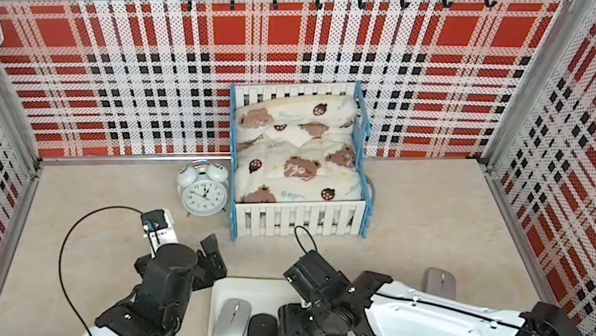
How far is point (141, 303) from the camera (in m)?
0.648
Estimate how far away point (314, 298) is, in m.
0.715
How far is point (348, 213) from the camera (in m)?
1.030
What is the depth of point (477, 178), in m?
1.210
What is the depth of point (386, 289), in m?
0.625
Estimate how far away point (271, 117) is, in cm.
109.8
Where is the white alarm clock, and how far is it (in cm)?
(204, 187), 106.3 cm
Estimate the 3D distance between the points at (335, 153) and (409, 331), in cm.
60.1
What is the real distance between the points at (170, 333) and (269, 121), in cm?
60.9
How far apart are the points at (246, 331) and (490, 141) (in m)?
0.801
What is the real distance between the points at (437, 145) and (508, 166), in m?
0.180
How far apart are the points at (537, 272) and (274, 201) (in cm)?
60.7
